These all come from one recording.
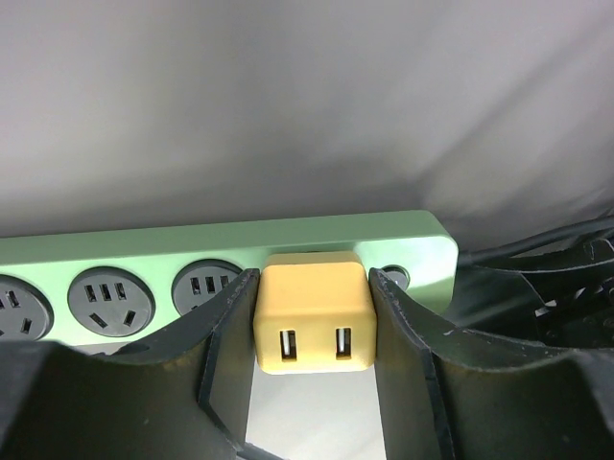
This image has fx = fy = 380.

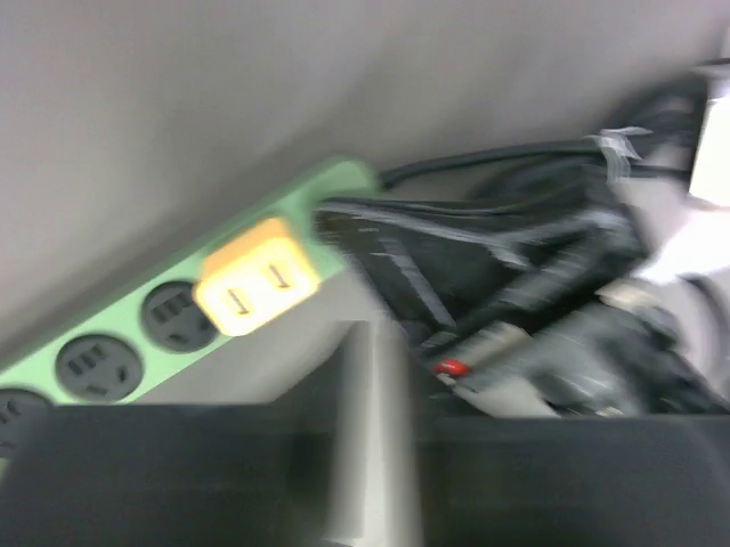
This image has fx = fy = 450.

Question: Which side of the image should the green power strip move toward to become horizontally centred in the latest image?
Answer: Right.

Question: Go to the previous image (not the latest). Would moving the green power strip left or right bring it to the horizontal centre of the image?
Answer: Left.

